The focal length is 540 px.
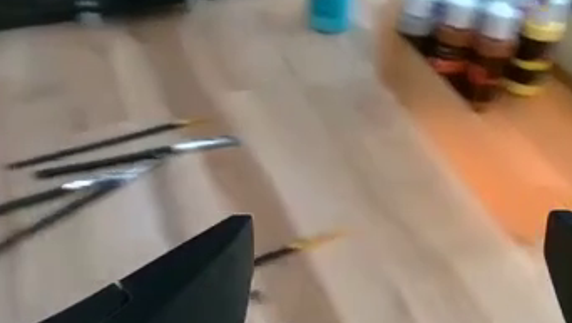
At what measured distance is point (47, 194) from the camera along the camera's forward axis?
41.9 cm

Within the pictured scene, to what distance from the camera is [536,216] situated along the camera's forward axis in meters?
0.354

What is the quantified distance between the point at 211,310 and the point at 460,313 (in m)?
0.297

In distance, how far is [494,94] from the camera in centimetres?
47.1

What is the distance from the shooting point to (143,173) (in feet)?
1.426

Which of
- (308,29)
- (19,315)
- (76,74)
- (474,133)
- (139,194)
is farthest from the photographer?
(308,29)

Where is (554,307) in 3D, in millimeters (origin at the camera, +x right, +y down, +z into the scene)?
(179, 97, 343)

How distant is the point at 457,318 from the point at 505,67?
0.261m

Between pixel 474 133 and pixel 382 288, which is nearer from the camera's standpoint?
pixel 382 288

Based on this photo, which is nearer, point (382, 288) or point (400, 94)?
point (382, 288)

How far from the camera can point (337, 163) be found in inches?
17.33

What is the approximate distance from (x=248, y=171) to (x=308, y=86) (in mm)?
121

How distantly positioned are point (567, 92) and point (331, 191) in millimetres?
272

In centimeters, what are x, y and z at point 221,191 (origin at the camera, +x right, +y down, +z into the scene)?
(-4.7, 2.2, 42.1)

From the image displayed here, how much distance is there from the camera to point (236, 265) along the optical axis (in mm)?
95

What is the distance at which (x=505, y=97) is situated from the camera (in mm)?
499

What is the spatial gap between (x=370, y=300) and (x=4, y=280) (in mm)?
233

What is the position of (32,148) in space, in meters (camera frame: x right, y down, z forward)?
(-0.197, -0.011, 0.455)

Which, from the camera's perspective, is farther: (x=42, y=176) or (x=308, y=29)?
(x=308, y=29)

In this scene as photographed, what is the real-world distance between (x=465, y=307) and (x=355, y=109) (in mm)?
208

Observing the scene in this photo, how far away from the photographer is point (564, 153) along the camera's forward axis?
1.464 feet

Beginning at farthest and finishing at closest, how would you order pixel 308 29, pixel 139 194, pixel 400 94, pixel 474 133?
pixel 308 29 > pixel 400 94 > pixel 139 194 > pixel 474 133

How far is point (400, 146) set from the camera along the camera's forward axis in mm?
454
